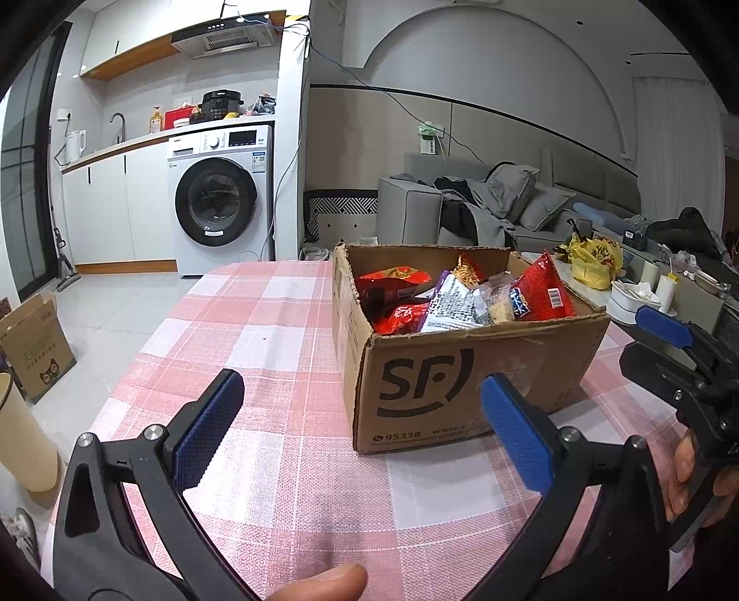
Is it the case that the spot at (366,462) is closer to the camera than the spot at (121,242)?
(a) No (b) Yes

b

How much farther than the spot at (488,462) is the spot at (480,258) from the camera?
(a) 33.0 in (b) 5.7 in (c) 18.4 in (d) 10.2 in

b

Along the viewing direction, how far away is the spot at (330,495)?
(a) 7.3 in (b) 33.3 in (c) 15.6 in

a

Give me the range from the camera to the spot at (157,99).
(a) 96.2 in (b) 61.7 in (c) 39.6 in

b

